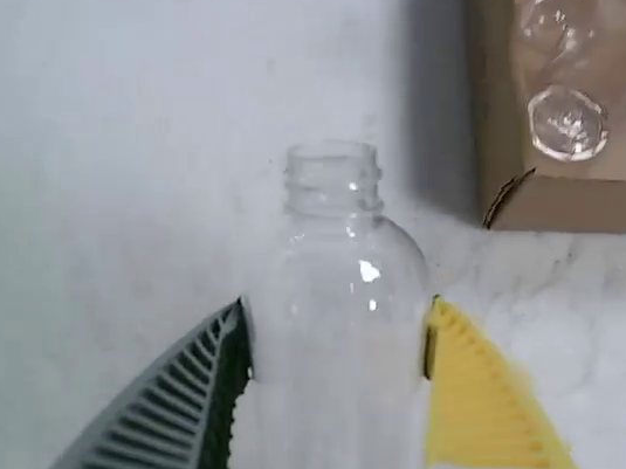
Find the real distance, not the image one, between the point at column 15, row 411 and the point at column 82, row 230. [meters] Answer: Roughly 0.074 m in a straight line.
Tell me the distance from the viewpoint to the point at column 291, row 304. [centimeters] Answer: 11.6 cm, roughly.
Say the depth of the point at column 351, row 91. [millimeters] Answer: Roughly 242 mm.
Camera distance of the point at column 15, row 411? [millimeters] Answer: About 199 mm.
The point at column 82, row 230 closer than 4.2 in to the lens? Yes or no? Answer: No.
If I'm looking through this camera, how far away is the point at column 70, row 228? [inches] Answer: About 8.8 in from the camera.
